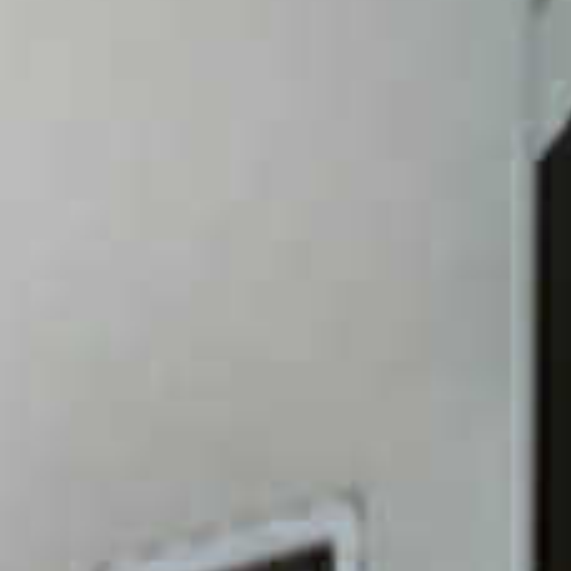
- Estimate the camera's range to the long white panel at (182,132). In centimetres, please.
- 6.3 centimetres
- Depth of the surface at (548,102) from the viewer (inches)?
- 8.7 inches
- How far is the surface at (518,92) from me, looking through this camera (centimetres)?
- 6.7 centimetres
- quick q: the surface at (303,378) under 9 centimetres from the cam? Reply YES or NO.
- YES
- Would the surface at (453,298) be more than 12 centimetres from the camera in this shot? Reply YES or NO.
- NO
